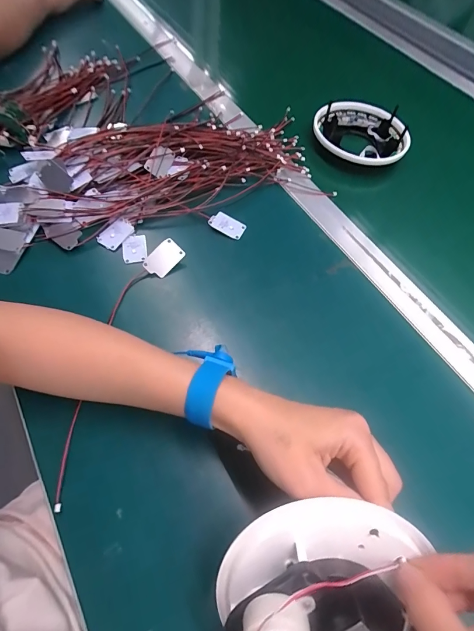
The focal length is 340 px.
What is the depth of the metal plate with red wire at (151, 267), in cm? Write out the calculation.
Edges: (177, 244), (55, 495)
Real size ≈ 24.7 cm
Size in the image = √((177 - 55)² + (495 - 244)²) = 279 px
Distance = focal length × real size / size in the image = 340 × 24.7 / 279 = 30.1 cm
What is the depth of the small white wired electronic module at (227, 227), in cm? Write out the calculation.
Edges: (210, 217), (243, 234)
Real size ≈ 4.2 cm
Size in the image = √((243 - 210)² + (234 - 217)²) = 37 px
Distance = focal length × real size / size in the image = 340 × 4.2 / 37 = 38.6 cm
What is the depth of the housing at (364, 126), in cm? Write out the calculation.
Edges: (312, 127), (411, 141)
Real size ≈ 14.1 cm
Size in the image = √((411 - 312)² + (141 - 127)²) = 100 px
Distance = focal length × real size / size in the image = 340 × 14.1 / 100 = 47.9 cm
